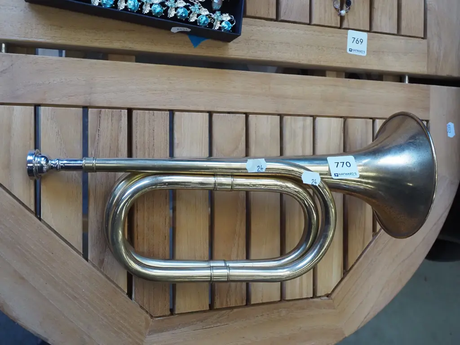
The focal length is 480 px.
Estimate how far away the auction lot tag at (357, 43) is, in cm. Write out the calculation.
Opposite edges: (356, 30), (356, 55)
Physical size ≈ 3.5 cm
Apparent size = 55 − 30 = 25 px
Distance from the camera = focal length × physical size / apparent size = 480 × 3.5 / 25 = 67.2 cm
